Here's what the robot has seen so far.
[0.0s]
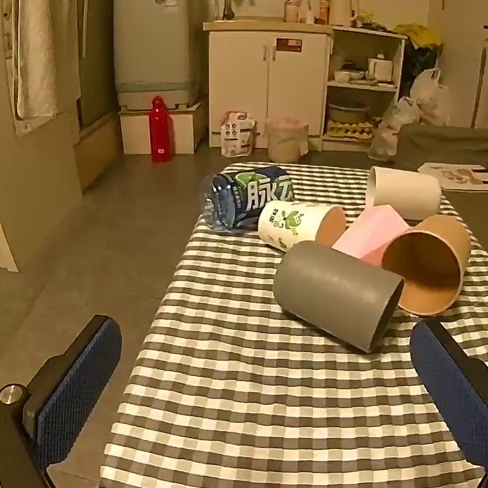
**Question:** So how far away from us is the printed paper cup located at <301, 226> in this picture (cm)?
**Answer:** The range from the camera to the printed paper cup located at <301, 226> is 36.0 cm.

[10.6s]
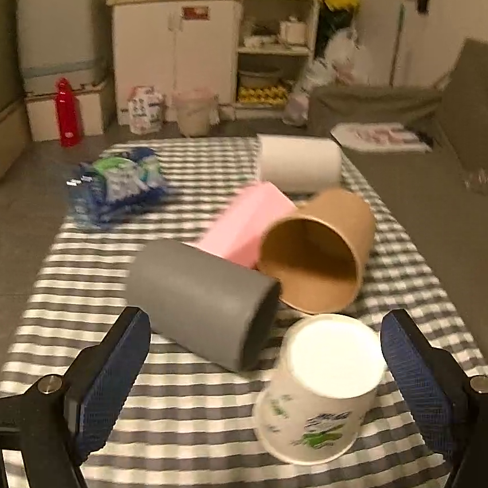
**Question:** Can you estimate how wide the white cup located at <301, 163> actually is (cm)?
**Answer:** The white cup located at <301, 163> has a width of 7.0 cm.

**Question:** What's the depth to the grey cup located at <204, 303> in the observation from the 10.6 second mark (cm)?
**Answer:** Looking through the camera, the grey cup located at <204, 303> in the observation from the 10.6 second mark is about 21.1 cm away.

